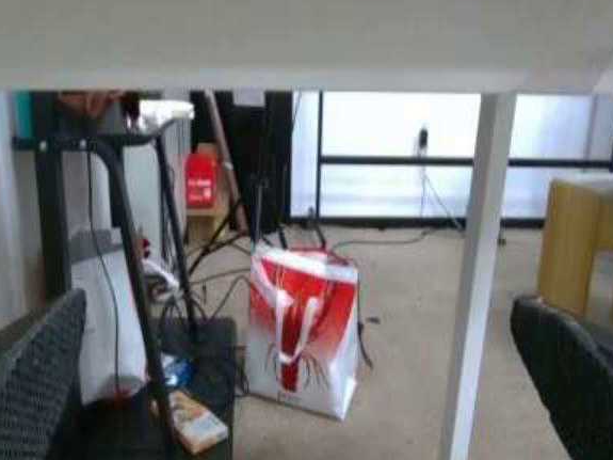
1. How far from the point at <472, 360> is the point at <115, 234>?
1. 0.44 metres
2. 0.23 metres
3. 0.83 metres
3.
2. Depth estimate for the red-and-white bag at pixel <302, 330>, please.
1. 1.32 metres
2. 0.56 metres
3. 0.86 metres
1.
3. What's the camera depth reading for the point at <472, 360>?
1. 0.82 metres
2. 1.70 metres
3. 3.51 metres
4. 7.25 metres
1.
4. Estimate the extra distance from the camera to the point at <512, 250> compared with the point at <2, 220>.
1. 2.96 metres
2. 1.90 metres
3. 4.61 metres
2.
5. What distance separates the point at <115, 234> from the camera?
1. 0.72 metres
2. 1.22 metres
2.
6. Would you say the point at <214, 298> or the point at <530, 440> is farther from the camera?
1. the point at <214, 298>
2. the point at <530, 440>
1.
